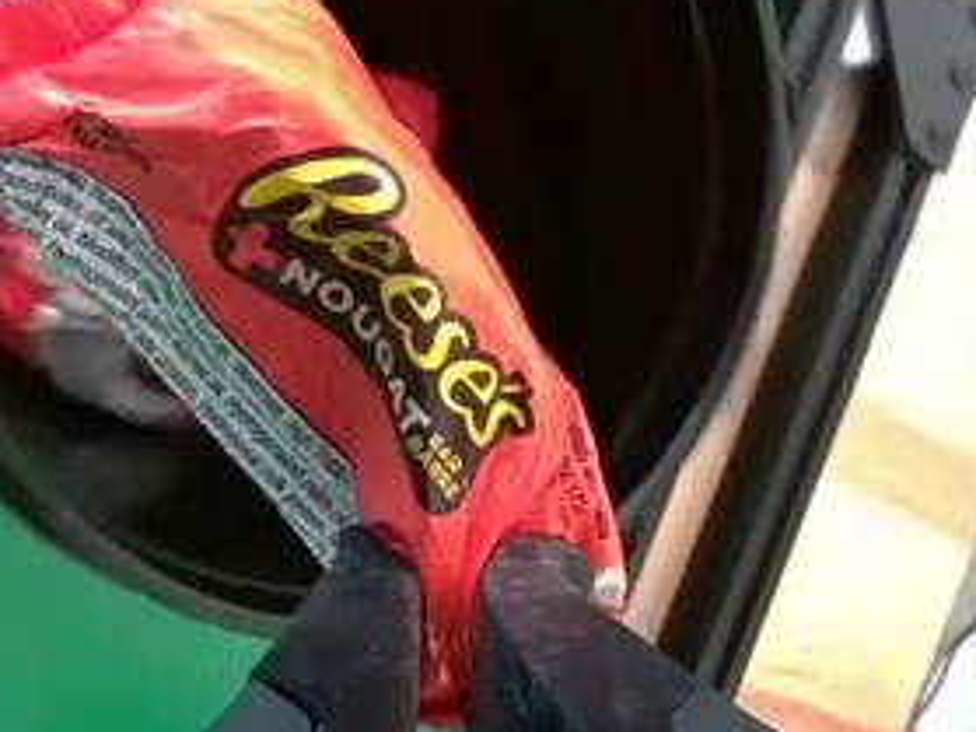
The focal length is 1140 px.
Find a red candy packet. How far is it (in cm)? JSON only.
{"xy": [180, 138], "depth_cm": 9.9}
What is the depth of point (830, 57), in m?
0.33
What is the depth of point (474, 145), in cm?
23.1
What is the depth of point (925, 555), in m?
0.40
